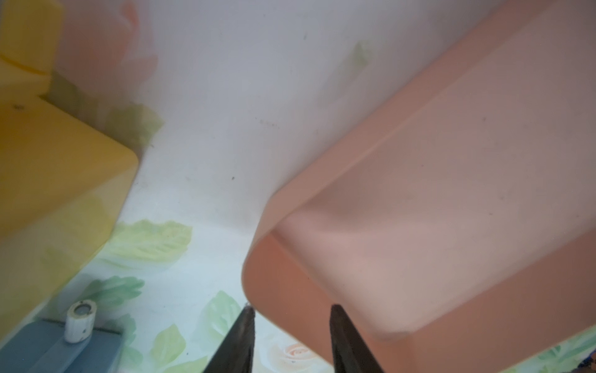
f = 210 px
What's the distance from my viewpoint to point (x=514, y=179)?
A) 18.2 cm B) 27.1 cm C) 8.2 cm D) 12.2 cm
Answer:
D) 12.2 cm
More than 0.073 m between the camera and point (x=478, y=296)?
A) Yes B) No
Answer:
A) Yes
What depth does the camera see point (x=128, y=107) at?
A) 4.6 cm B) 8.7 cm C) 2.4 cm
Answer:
B) 8.7 cm
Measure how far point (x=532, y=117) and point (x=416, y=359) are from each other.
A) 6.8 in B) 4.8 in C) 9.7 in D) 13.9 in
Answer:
A) 6.8 in
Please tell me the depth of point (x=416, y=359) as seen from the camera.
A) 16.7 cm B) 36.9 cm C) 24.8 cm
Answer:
A) 16.7 cm
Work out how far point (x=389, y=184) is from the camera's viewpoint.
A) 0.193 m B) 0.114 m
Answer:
B) 0.114 m
